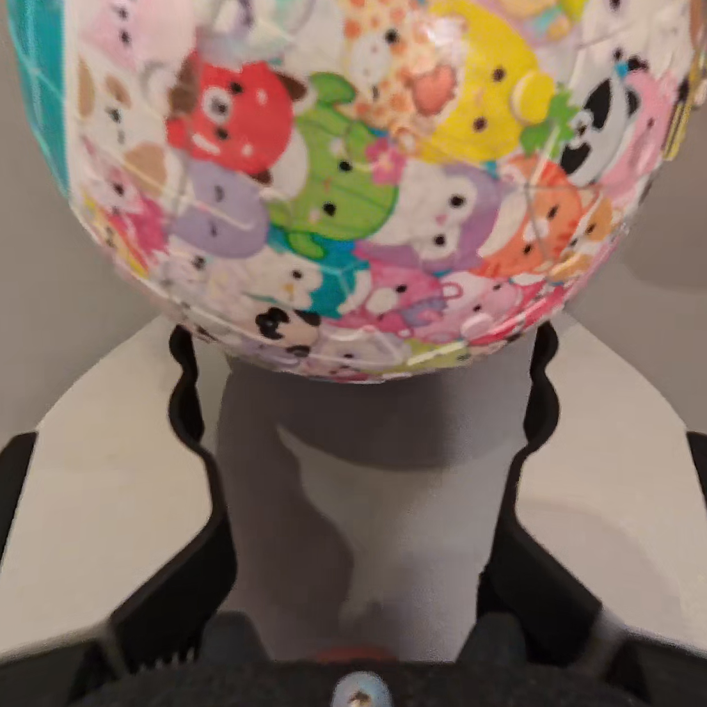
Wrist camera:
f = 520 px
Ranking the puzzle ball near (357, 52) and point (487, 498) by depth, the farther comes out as point (487, 498).
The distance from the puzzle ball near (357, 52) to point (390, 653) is 17.8 cm.
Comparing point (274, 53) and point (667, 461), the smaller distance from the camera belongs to point (274, 53).
